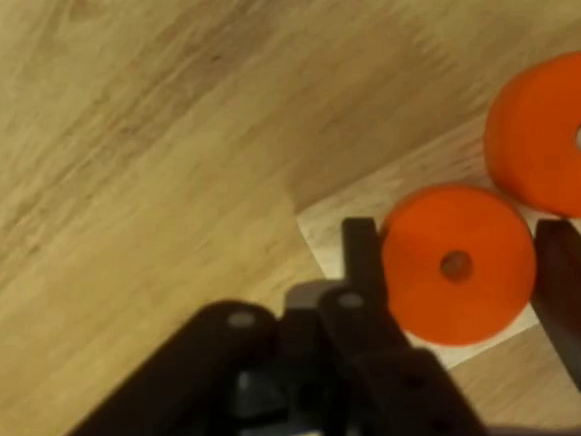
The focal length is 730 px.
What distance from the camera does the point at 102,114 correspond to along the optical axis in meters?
0.192

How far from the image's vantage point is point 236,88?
18.9 cm

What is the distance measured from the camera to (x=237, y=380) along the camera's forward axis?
0.356 ft

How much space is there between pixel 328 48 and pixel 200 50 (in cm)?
3.3

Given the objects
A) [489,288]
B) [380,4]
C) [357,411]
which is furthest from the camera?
[380,4]

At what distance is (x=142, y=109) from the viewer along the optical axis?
19.1 centimetres

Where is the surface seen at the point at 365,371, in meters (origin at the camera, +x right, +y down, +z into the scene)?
(0.010, 0.020, 0.099)

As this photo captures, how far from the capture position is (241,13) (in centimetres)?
18.6

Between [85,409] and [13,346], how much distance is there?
26mm

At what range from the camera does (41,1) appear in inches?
7.40

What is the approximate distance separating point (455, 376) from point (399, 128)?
0.070 metres

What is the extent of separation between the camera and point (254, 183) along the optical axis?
19.4cm

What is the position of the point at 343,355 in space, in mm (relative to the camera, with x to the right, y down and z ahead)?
(8, 20, 109)

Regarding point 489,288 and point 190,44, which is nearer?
point 489,288

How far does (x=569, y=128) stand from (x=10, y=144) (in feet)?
0.456

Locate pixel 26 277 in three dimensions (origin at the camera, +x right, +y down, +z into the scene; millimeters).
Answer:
(-70, 16, 201)

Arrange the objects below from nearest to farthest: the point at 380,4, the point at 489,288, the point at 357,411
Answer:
the point at 357,411, the point at 489,288, the point at 380,4

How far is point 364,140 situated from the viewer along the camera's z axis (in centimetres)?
19.0

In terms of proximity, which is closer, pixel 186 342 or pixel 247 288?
pixel 186 342

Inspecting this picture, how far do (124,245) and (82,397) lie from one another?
0.044 meters

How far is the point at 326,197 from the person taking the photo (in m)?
0.193

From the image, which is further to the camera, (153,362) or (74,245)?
(74,245)
